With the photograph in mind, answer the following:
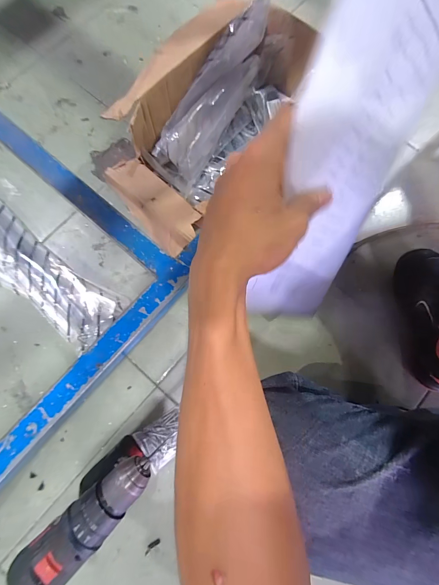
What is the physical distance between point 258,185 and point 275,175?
0.016 meters

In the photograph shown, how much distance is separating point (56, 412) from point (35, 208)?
0.473 meters

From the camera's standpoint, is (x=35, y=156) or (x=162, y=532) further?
(x=162, y=532)

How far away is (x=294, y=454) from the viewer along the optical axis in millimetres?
188

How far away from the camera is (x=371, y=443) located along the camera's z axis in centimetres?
22.0

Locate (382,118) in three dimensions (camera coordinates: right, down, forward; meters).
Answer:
(0.127, -0.138, 0.230)

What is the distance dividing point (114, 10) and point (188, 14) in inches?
7.78

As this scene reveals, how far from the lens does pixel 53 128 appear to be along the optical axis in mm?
635

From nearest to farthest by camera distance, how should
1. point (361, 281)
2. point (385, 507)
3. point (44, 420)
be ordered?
point (385, 507), point (44, 420), point (361, 281)

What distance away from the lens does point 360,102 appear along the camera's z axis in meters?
0.212

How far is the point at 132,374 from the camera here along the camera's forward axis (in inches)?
20.80

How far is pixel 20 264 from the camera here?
1.716ft

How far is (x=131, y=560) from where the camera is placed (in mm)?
445

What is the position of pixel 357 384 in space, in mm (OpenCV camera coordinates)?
(263, 180, 556)

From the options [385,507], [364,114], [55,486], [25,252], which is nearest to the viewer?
[385,507]

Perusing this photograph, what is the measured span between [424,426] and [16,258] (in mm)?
685

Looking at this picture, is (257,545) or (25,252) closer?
(257,545)

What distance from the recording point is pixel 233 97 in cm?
58.5

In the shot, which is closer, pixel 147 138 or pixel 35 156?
pixel 35 156

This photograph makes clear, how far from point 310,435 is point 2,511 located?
582mm

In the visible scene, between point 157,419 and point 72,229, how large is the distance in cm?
44.4

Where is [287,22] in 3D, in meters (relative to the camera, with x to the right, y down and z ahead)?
(0.126, -0.526, 0.551)

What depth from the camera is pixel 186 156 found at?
54.4cm
